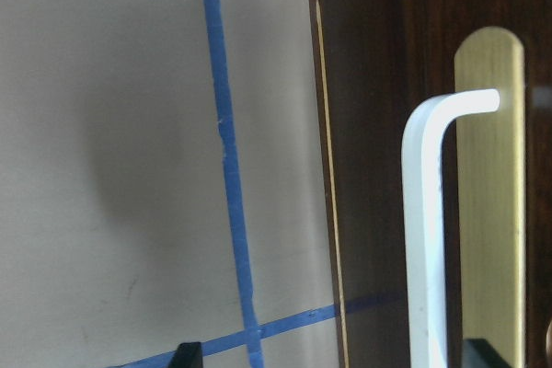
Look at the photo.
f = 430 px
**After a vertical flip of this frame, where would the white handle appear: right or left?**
Right.

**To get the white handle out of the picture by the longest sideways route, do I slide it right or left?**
Left.

